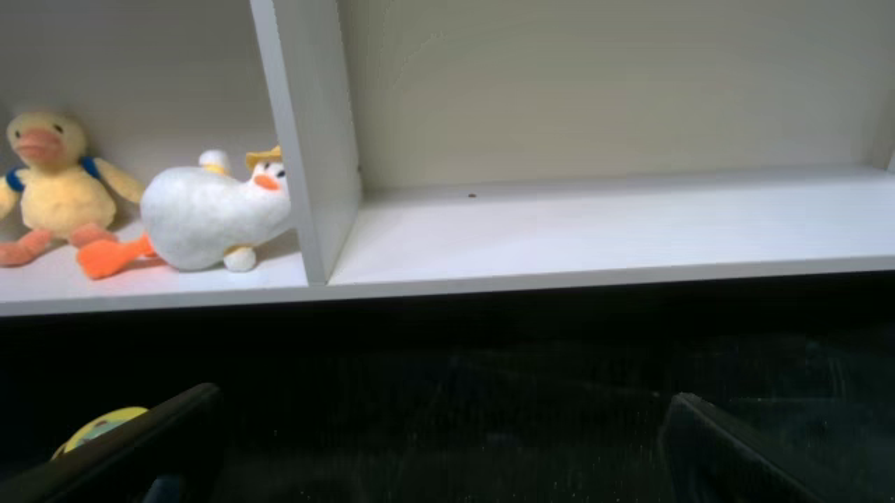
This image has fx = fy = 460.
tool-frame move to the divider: 9.1 cm to the left; 0.2 cm up; 21.1 cm forward
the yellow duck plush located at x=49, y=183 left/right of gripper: left
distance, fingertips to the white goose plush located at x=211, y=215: 27.4 cm
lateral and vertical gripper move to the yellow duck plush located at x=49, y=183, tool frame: 33.5 cm to the left; 5.2 cm down
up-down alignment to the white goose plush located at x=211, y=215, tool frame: 5.1 cm down
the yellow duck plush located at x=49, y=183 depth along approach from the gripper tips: 28.2 cm
